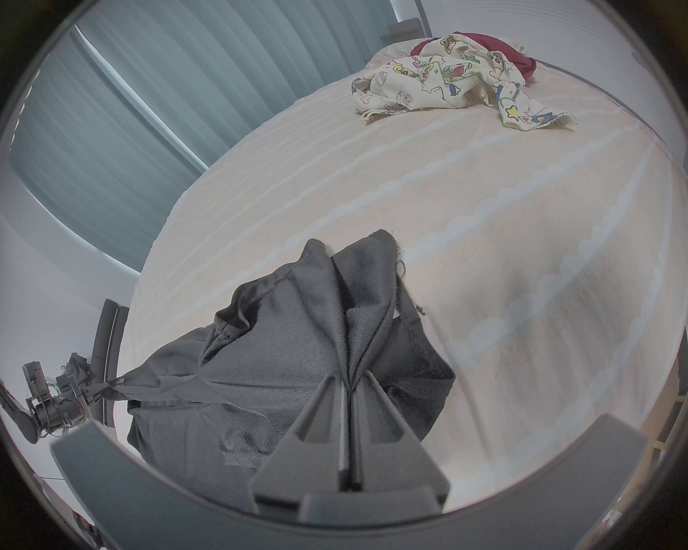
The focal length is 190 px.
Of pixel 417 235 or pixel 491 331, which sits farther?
pixel 417 235

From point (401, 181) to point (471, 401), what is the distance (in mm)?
195

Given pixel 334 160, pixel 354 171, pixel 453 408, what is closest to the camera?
pixel 453 408

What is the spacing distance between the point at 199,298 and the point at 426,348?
0.998 ft

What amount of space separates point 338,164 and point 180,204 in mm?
1080

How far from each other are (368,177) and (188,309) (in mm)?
328

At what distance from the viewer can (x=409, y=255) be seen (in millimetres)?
138

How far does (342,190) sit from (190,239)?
16.85 inches

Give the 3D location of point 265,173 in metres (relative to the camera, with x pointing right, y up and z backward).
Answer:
(-0.164, 0.212, -0.342)

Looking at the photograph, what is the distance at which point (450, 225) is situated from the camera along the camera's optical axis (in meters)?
0.135

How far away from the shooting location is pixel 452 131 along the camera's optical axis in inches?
7.20

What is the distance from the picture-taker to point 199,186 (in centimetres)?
72.0

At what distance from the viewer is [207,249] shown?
30.1cm

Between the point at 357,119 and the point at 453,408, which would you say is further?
the point at 357,119

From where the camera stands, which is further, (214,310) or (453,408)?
(214,310)

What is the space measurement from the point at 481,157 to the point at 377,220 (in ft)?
0.456

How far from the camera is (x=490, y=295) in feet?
0.335

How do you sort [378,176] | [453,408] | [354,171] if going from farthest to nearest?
[354,171] > [378,176] > [453,408]

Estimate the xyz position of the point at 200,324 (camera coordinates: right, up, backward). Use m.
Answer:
(-0.197, -0.068, -0.211)

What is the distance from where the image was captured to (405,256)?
0.455 feet

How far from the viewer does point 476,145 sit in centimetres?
15.8

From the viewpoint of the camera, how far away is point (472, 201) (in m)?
0.135

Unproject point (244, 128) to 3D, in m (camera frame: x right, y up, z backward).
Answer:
(-0.709, 1.049, -1.015)
